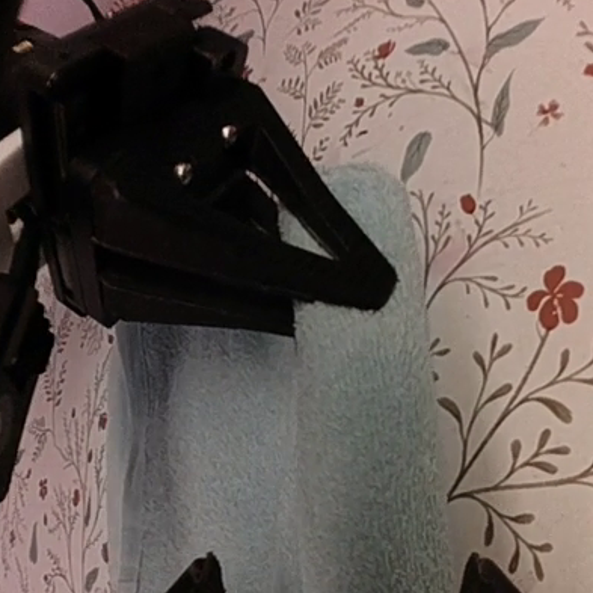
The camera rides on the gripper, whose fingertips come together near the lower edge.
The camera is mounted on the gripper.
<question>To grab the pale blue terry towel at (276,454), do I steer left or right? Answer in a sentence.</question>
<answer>To reach the pale blue terry towel at (276,454), the hand has to go left.</answer>
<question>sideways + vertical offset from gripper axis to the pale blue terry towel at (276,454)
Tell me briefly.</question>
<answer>Go 25 mm to the left and 38 mm down.</answer>
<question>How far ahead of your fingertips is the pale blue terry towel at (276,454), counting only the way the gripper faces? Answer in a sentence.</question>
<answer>Along the gripper's pointing direction, the pale blue terry towel at (276,454) lies ahead of the fingertips by 86 mm.</answer>
